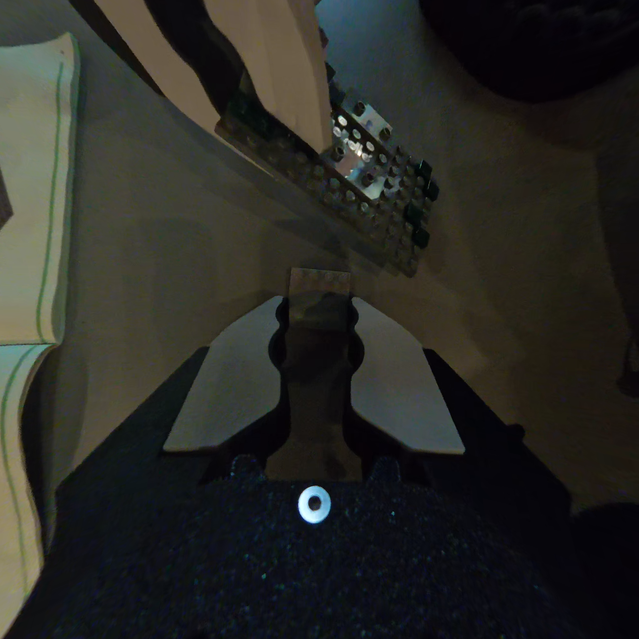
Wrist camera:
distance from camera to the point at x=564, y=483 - 131 millimeters.
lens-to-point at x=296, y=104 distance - 83 millimeters.
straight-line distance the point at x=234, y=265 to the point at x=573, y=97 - 211 millimeters.
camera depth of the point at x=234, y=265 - 156 millimeters.
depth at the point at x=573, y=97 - 148 millimeters.
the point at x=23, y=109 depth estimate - 173 millimeters.
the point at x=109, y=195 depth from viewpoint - 166 millimeters.
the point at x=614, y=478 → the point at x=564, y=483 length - 23 millimeters.
